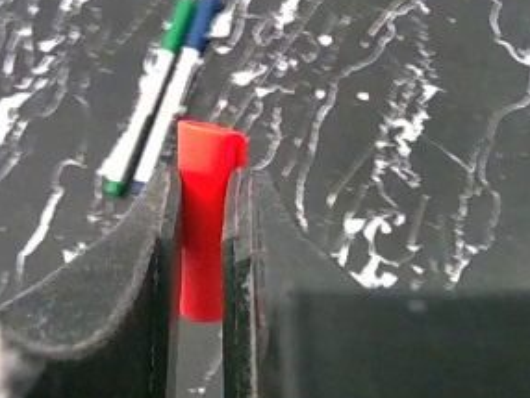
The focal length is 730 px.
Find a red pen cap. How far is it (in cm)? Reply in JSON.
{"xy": [210, 149], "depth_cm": 14.0}
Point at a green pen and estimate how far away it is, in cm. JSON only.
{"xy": [115, 171], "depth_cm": 45.6}
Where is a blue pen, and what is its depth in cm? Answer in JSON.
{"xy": [210, 4], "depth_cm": 48.4}
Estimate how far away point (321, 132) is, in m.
0.406
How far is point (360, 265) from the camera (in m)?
0.360
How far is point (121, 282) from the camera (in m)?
0.084
